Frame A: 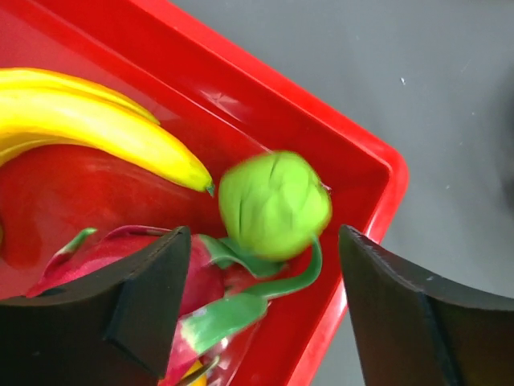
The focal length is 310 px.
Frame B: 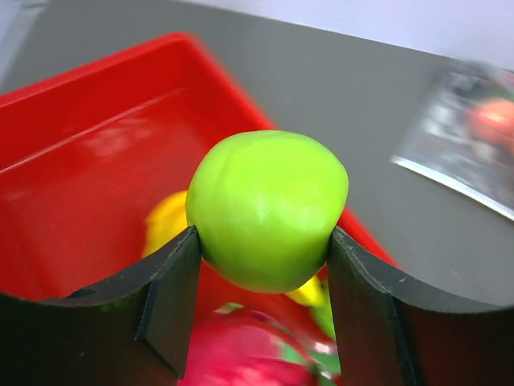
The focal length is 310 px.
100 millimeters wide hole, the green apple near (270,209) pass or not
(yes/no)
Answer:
yes
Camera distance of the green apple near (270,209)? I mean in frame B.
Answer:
120 millimeters
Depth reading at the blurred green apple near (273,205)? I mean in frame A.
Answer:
188 millimeters
